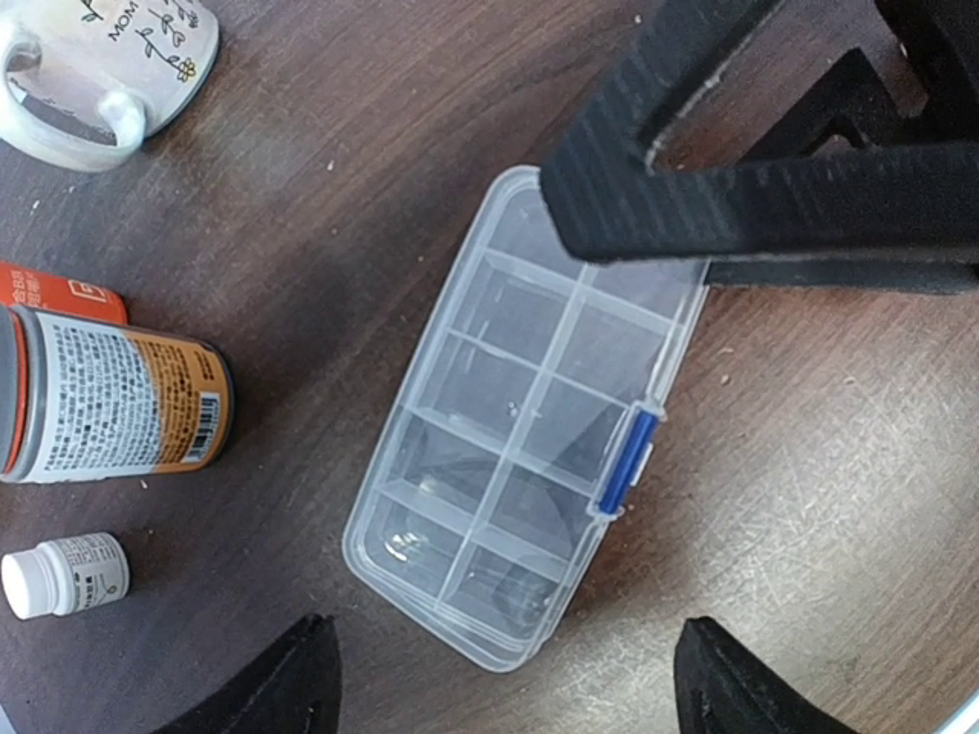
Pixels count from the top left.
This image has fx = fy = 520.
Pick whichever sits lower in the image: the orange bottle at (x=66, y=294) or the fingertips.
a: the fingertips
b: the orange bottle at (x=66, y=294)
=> a
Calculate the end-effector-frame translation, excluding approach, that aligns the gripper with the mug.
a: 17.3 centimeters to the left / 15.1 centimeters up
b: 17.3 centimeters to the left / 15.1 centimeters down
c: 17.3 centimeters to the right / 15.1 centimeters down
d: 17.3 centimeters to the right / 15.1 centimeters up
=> a
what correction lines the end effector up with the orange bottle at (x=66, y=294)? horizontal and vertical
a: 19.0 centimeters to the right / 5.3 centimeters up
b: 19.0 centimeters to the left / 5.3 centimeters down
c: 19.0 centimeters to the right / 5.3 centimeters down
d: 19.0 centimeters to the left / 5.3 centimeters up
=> d
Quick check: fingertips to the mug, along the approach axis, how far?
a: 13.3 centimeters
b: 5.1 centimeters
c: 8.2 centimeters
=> a
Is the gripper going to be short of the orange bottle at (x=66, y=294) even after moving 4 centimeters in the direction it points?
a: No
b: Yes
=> b
